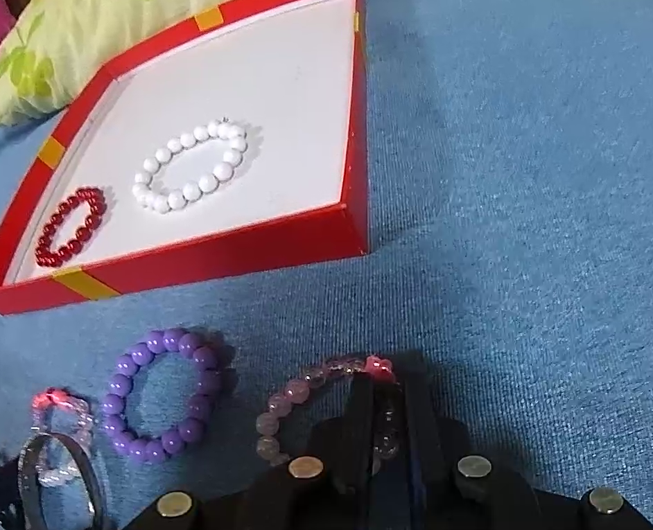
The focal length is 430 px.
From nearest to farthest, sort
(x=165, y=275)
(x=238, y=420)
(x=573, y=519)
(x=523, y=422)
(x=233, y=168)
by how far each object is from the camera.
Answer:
(x=573, y=519) < (x=523, y=422) < (x=238, y=420) < (x=165, y=275) < (x=233, y=168)

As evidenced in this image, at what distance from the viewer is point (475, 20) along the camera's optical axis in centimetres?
23.6

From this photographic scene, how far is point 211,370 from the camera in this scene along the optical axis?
0.153m

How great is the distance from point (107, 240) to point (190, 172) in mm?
62

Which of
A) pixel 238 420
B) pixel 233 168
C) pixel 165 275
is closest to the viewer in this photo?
pixel 238 420

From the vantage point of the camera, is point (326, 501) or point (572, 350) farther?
point (572, 350)

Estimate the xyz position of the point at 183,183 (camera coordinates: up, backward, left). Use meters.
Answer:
(0.044, -0.219, 0.078)

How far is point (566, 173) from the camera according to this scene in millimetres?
154

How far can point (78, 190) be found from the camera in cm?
25.3

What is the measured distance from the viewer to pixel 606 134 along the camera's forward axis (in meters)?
0.157

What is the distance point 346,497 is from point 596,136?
7.04 inches

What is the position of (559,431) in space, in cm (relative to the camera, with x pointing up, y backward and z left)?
(-5.0, -10.5, -6.8)

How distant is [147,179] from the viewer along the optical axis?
228 millimetres

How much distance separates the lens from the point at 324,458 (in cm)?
8.4

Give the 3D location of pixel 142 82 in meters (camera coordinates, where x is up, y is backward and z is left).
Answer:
(0.163, -0.335, 0.170)

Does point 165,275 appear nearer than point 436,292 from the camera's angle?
No

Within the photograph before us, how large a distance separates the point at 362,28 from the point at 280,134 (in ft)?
0.274

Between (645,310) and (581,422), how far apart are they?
1.82 inches

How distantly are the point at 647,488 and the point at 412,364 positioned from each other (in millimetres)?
87

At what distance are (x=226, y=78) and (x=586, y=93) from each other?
22.7 cm

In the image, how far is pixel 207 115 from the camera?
250 mm

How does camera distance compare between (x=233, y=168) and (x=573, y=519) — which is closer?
(x=573, y=519)

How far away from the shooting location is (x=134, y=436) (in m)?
0.153
